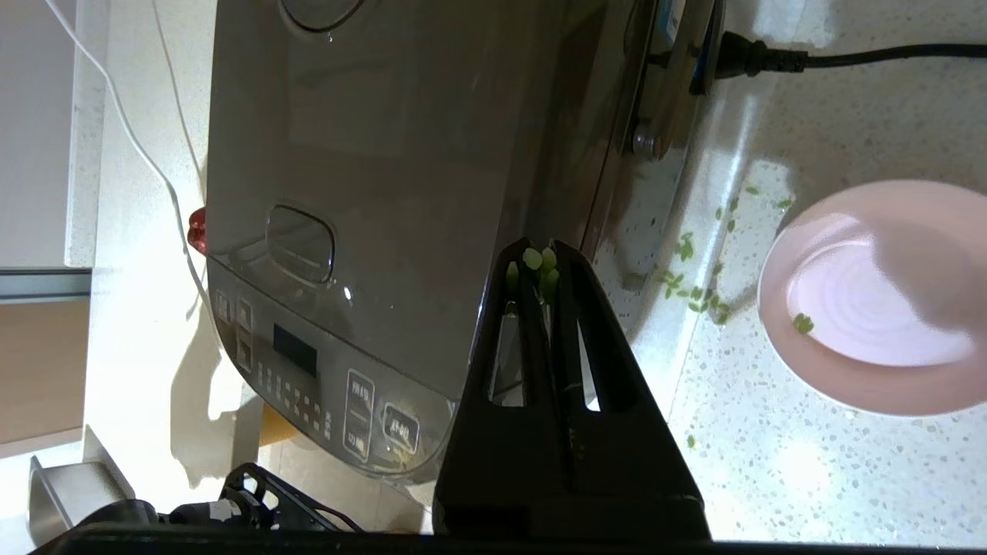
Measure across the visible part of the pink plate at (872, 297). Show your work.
True size ~ 12.6 cm
Edge pixels: (872, 183), (872, 410)
Apparent size = 410 - 183 = 227 px
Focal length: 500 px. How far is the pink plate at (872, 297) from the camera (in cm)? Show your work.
Depth = focal length * true size / apparent size = 500 * 12.6 / 227 = 27.8 cm
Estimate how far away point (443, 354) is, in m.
0.197
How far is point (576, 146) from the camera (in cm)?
17.8
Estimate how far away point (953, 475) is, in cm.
27.5
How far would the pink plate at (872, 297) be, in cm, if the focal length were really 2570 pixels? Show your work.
Depth = focal length * true size / apparent size = 2570 * 12.6 / 227 = 142.7 cm
